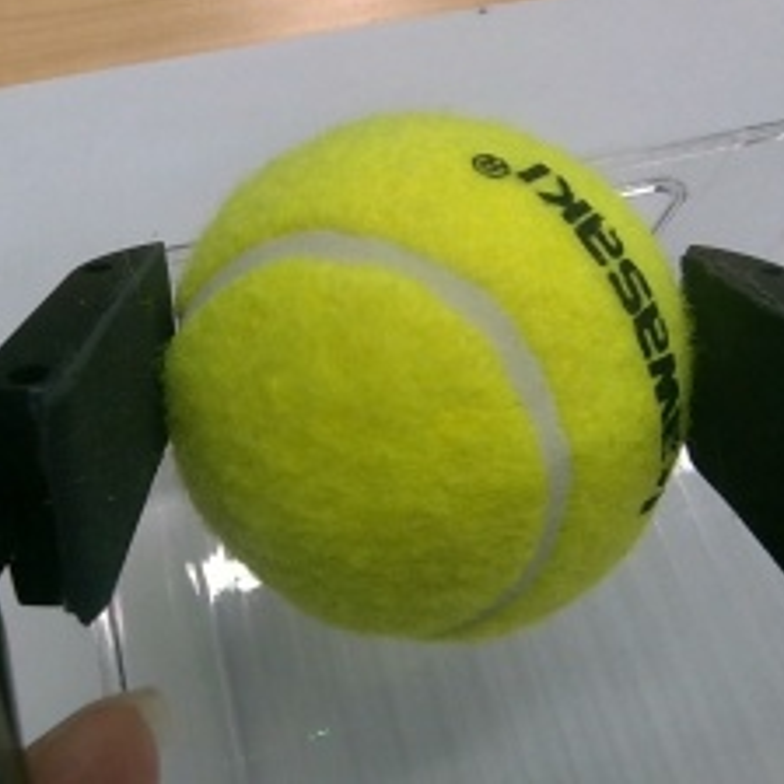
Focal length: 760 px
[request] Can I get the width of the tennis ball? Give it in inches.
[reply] 2.5
